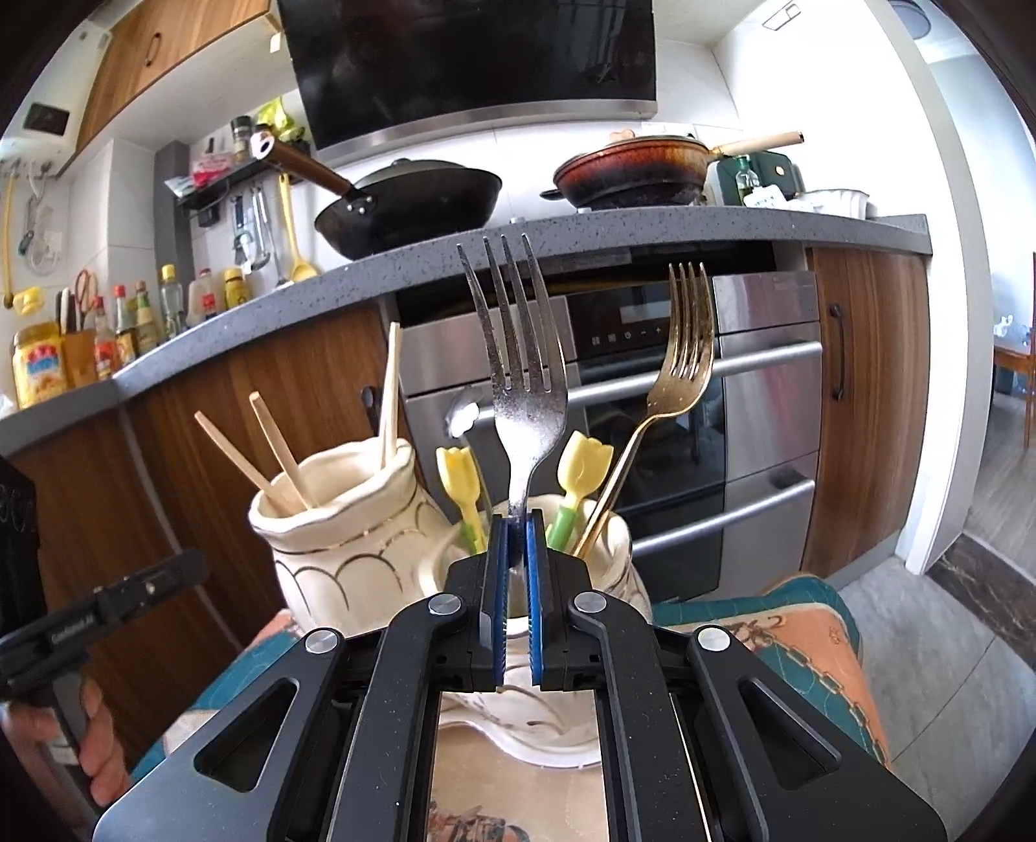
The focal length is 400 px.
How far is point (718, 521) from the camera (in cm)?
47.8
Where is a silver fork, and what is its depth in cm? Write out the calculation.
Position in the image: (526, 413)
Opposite edges: (493, 403), (566, 391)
Size in the image = √((566 − 493)² + (403 − 391)²) = 74 px
Real size ≈ 2.8 cm
Depth = focal length × real size / size in the image = 400 × 2.8 / 74 = 15.1 cm
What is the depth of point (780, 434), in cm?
49.8
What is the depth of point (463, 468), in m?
0.164
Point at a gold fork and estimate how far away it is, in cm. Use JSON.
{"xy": [685, 372], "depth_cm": 14.3}
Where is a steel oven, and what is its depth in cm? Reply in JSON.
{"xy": [717, 492], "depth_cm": 51.5}
